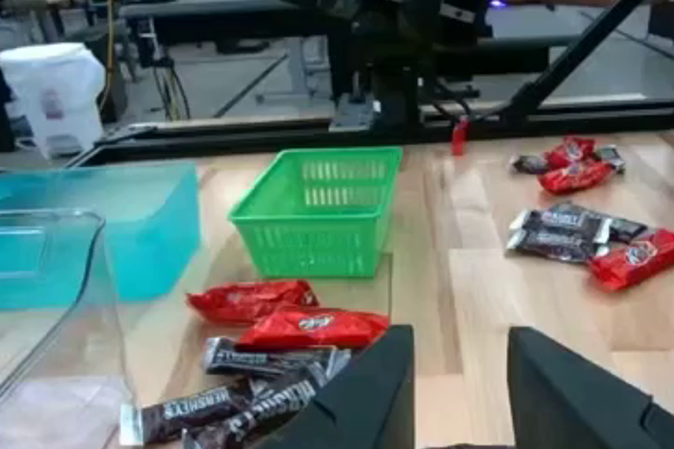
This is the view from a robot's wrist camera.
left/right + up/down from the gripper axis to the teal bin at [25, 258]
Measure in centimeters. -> left 27.9 centimeters, down 9.5 centimeters
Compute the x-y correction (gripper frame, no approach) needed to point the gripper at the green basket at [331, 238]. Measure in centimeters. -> left 6.6 centimeters, down 8.5 centimeters
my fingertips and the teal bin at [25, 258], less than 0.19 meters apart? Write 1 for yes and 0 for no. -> 0
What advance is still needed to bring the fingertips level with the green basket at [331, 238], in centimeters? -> roughly 30.8 centimeters
